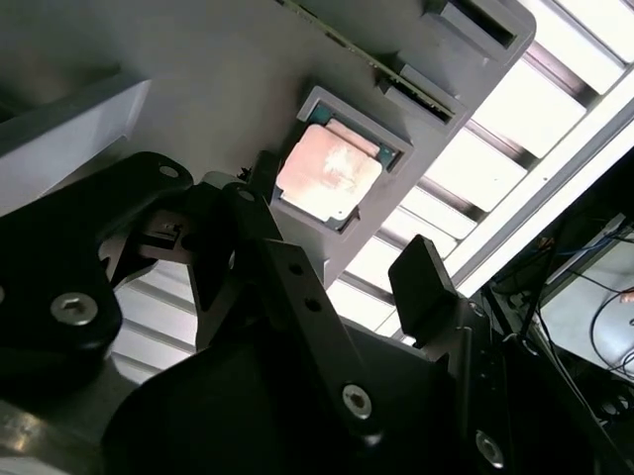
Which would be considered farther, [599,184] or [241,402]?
[599,184]

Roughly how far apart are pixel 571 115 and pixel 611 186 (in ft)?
3.145

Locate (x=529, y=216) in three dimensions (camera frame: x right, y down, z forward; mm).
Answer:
(127, -12, 232)

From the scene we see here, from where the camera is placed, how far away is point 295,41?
0.577ft

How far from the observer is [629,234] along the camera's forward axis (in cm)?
104.9

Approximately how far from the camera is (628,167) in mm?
932

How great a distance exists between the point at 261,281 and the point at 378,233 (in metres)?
0.162

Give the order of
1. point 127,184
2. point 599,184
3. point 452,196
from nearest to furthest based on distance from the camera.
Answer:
1. point 127,184
2. point 452,196
3. point 599,184

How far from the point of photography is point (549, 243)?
112.6 cm

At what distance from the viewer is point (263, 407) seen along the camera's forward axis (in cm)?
6.3

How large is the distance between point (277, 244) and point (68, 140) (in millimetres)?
97

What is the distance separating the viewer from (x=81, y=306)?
62mm

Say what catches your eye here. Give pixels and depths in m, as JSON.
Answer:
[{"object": "cpu", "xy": [329, 175], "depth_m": 0.195}]

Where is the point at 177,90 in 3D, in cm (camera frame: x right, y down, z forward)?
(-6.6, -7.0, 18.9)

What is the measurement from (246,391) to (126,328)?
0.259 m

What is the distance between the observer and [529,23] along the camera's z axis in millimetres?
167

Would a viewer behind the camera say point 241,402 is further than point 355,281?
No

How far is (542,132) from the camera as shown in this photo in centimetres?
20.5
